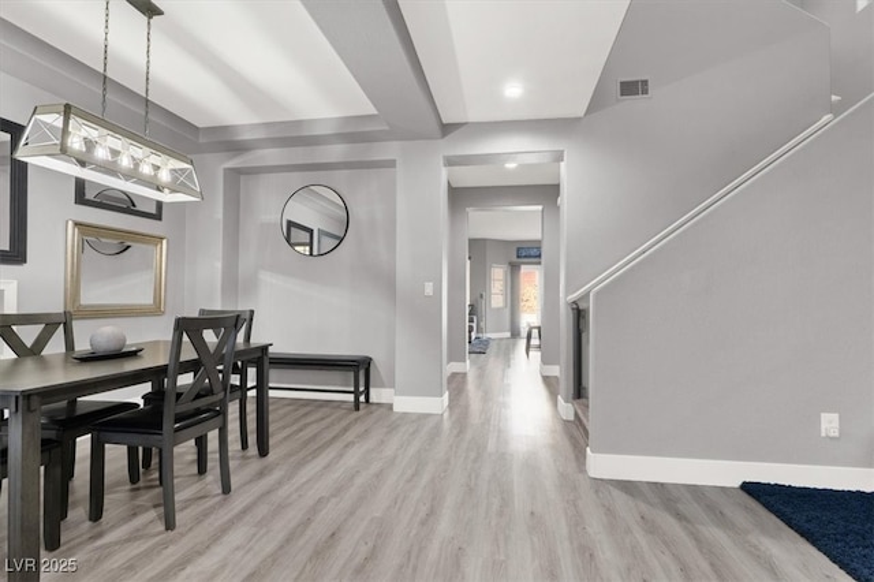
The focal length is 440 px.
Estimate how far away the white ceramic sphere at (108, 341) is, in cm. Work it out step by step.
Endpoints: (89, 340), (126, 340)
Physical size: about 21.1 cm
Size in the image = 126 - 89 = 37 px
Distance from the camera = focal length * physical size / size in the image = 440 * 21.1 / 37 = 250.9 cm
